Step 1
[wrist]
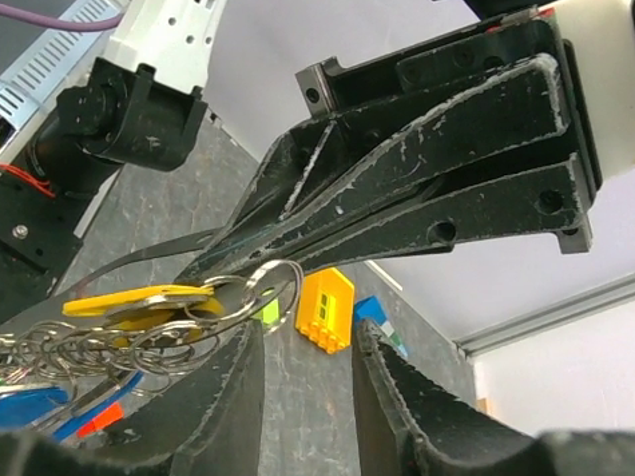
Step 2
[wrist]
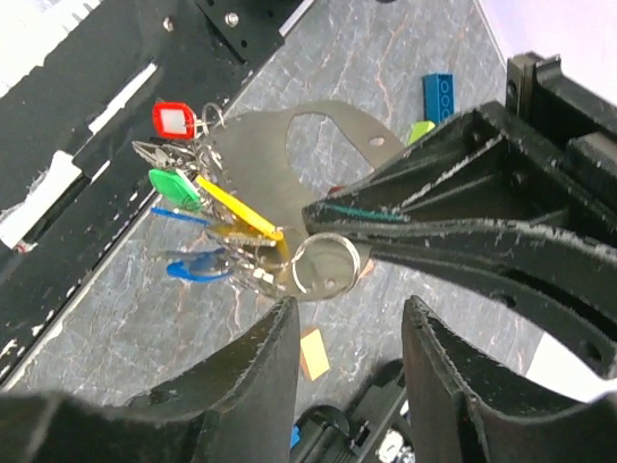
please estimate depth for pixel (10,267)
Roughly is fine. about 35 cm
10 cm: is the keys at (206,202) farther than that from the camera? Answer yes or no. yes
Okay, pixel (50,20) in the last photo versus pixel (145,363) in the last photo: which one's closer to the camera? pixel (50,20) in the last photo
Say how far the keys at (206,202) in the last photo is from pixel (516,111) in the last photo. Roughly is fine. about 13 cm
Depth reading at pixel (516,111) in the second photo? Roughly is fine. about 17 cm
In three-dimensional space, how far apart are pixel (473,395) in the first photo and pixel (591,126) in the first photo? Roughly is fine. about 88 cm
